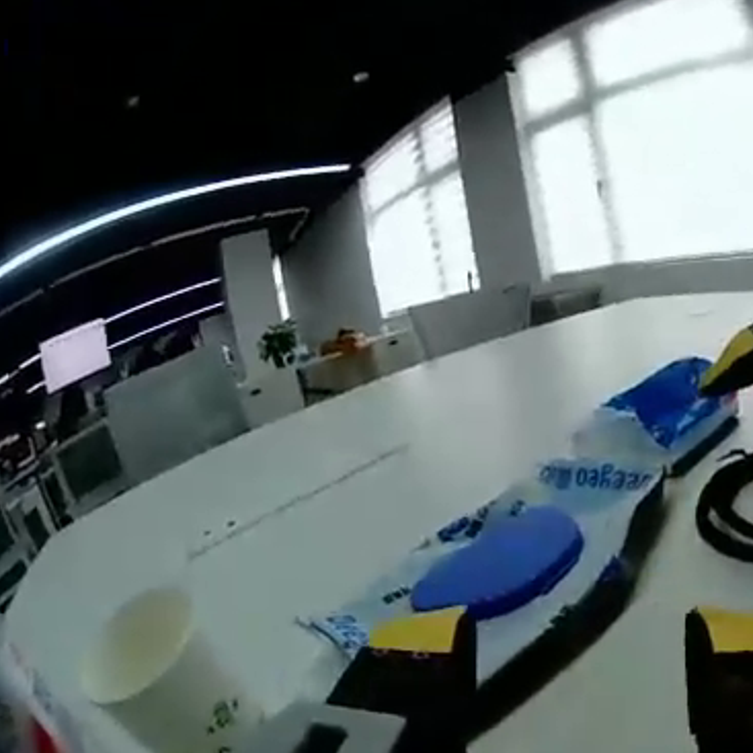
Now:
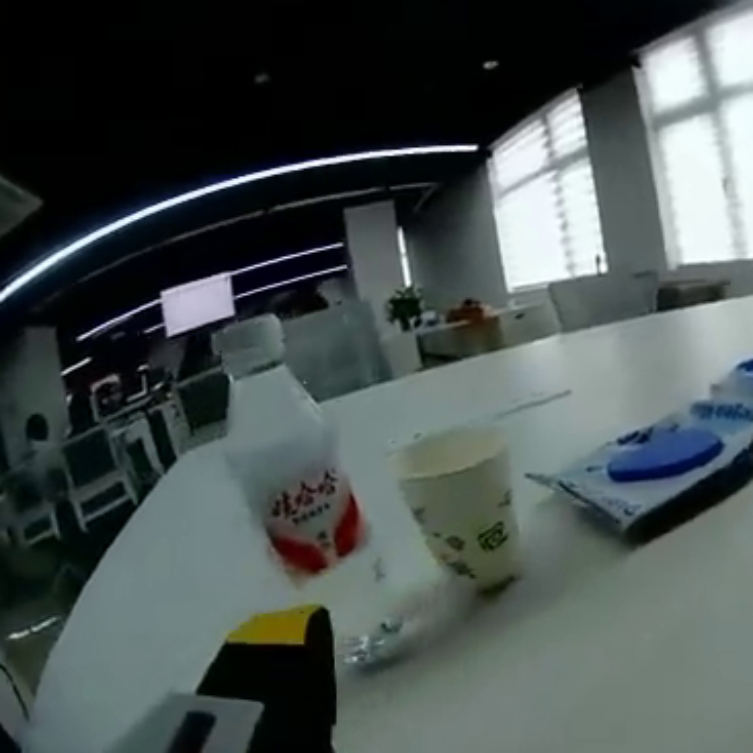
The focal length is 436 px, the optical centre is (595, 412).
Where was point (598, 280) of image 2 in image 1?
[468, 298]
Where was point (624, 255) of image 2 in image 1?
[495, 270]
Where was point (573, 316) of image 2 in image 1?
[439, 341]
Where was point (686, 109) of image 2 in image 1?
[561, 112]
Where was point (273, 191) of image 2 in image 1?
[145, 227]
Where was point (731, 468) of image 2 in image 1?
[592, 598]
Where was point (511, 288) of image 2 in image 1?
[386, 313]
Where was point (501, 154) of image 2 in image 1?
[373, 173]
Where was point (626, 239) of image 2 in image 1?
[497, 252]
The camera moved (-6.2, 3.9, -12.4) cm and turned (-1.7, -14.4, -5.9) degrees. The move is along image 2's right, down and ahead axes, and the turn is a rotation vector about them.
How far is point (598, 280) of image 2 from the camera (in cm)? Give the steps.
Same point in image 1: (468, 298)
Lens distortion: small
Without the rotation = (468, 298) rotated by (1.7, 14.4, 5.9) degrees = (593, 282)
Shift in x = 593 - 598 = -5 px, too small to triangulate
Depth ≈ 176.1 cm
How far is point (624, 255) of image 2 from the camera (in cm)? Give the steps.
Same point in image 1: (495, 270)
Lens distortion: too large to triangulate
Depth ≈ 325.7 cm
